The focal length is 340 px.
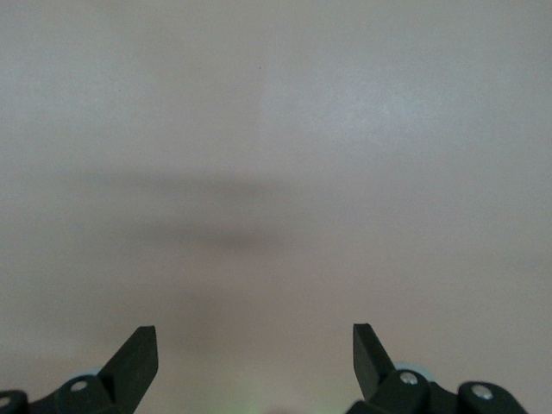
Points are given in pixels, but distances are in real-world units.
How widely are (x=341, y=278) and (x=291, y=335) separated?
0.147m

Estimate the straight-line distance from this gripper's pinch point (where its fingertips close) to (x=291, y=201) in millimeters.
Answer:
423

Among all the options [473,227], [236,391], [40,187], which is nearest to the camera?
[473,227]

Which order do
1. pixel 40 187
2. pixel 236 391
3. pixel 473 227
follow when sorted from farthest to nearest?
pixel 236 391 > pixel 40 187 > pixel 473 227

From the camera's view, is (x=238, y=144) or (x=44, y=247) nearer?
(x=238, y=144)

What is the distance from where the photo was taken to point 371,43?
0.510 m

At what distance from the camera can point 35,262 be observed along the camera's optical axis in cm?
63.9

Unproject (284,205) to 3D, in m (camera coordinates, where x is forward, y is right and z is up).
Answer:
(0.581, 0.010, 0.005)

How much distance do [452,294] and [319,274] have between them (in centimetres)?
23.6

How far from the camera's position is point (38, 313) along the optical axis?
661mm

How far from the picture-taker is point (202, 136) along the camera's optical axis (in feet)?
1.852

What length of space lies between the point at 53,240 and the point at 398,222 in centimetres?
63.3

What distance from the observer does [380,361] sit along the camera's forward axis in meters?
0.116

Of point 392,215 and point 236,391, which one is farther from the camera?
point 236,391

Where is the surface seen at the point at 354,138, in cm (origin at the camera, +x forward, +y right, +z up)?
(54.6, 12.6, 11.5)

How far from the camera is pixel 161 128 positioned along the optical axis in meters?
0.567

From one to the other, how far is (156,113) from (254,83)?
0.174m

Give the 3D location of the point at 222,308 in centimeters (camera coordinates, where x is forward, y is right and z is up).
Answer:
(62.8, -10.4, -18.8)

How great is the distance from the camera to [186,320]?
637mm

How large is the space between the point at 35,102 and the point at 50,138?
0.211 feet

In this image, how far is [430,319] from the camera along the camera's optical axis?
0.598m

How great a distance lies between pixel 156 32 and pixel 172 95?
0.328 ft

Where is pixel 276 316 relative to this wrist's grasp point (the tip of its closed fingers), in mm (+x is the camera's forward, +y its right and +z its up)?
(458, 8, -141)

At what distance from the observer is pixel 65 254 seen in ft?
2.062

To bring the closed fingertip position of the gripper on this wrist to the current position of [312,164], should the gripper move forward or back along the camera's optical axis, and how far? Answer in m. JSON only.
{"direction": "forward", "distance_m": 0.399}

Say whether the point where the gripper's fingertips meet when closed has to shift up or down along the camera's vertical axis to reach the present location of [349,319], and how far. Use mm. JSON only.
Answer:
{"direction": "down", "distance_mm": 144}

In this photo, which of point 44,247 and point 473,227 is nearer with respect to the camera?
point 473,227
